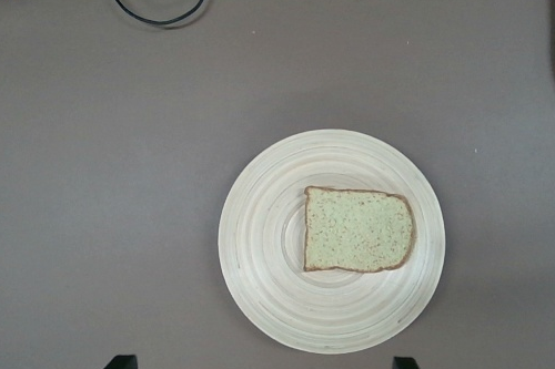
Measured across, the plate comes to 30.3 cm.
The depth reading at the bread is 57.9 cm.
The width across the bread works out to 14.5 cm.
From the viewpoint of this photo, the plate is 59.7 cm away.
